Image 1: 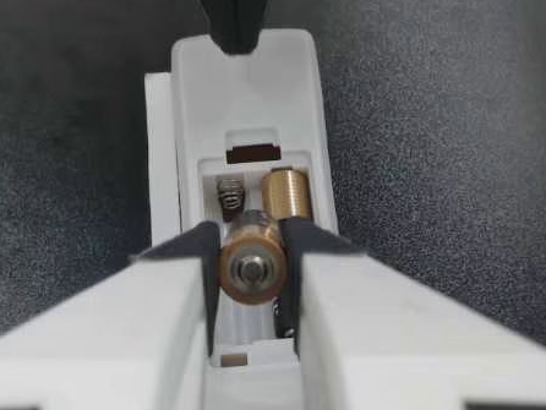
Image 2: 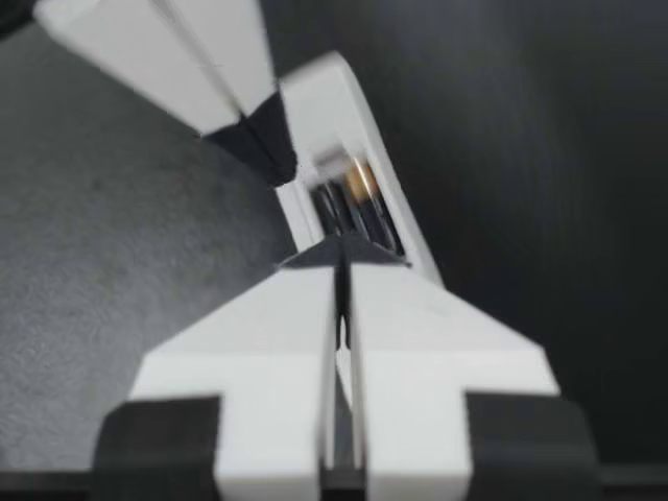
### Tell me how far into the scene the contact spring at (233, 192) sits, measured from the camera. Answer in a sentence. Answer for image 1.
The contact spring at (233, 192) sits 22.7 centimetres from the camera.

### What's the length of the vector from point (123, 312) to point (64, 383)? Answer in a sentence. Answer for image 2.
Measured point to point, point (123, 312) and point (64, 383) are 4.6 centimetres apart.

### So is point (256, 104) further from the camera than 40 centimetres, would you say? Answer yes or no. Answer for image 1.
No

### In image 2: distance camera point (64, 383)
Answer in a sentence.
In camera coordinates, point (64, 383) has a depth of 33.1 centimetres.

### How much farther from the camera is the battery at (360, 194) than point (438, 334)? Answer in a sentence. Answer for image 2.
The battery at (360, 194) sits deeper in the scene than point (438, 334), by 21.3 centimetres.

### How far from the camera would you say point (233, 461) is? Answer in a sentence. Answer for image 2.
Point (233, 461) appears at a camera distance of 5.7 centimetres.

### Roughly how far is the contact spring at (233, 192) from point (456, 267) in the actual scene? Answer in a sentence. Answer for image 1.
From the contact spring at (233, 192) to point (456, 267) it is 7.2 centimetres.

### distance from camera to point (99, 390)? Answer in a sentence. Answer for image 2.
The scene depth at point (99, 390) is 32.4 centimetres.

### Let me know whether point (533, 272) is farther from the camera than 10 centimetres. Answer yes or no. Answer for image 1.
Yes

